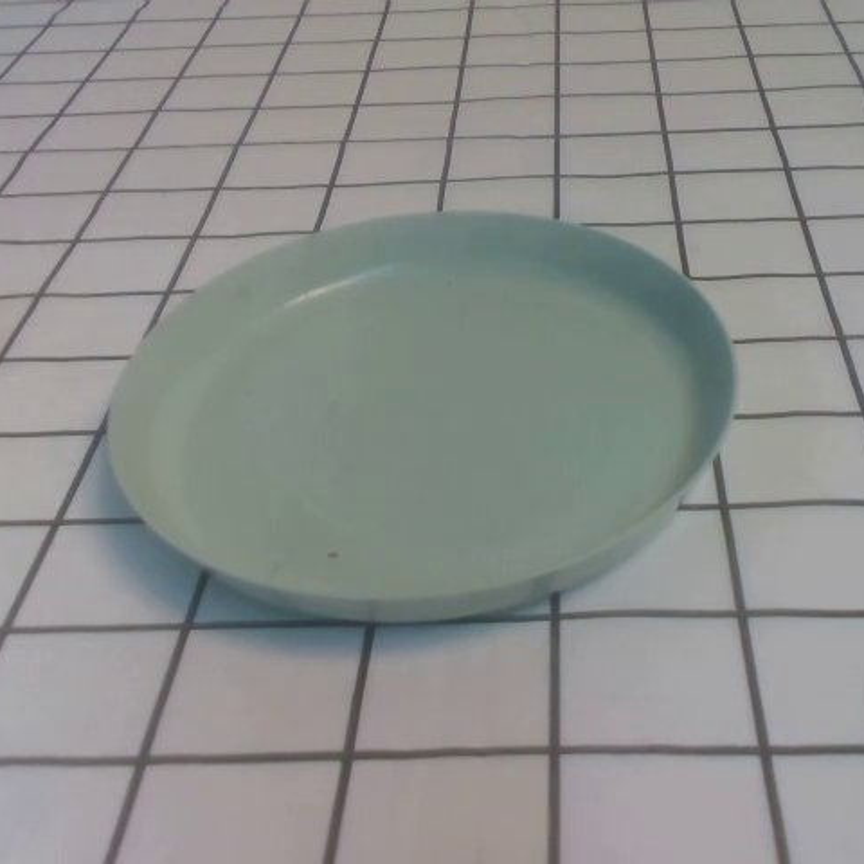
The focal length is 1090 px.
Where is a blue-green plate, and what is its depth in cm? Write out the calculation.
Position in the image: (414, 414)
Edge pixels: (111, 453), (735, 380)
Span in the image = sqrt((735 - 111)^2 + (453 - 380)^2) = 628 px
Real span ≈ 18.7 cm
Depth = focal length * real span / span in the image = 1090 * 18.7 / 628 = 32.5 cm
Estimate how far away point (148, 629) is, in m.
0.295
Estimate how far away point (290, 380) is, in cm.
36.6
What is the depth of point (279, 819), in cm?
24.9
